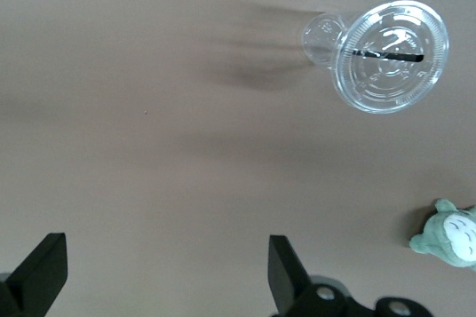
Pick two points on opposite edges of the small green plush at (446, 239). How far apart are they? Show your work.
Physical size ≈ 8.0 cm
Endpoints: (441, 260), (455, 207)
Apparent size = √((455 - 441)² + (260 - 207)²) = 55 px
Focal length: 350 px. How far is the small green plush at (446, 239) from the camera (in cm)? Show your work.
Depth = focal length × physical size / apparent size = 350 × 8.0 / 55 = 50.9 cm
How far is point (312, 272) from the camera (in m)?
0.56
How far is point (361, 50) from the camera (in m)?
0.29
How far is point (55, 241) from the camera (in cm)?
13.9
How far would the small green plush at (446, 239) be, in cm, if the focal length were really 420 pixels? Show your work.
Depth = focal length × physical size / apparent size = 420 × 8.0 / 55 = 61.1 cm
